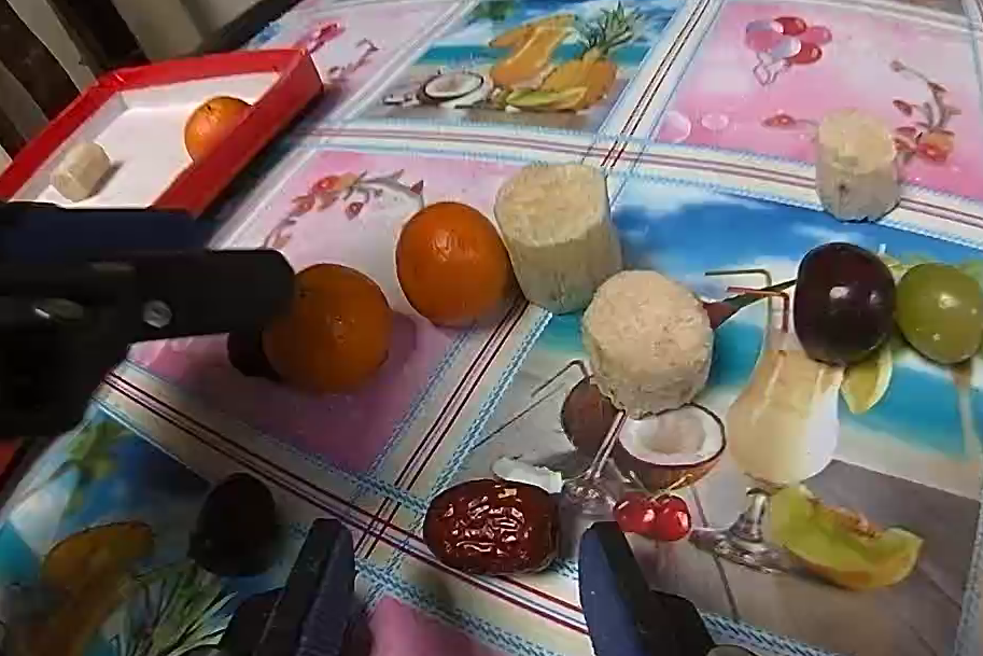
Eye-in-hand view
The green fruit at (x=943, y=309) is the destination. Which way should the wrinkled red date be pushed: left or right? right
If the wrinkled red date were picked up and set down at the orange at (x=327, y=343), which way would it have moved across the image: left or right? left
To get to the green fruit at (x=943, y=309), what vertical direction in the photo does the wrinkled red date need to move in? up
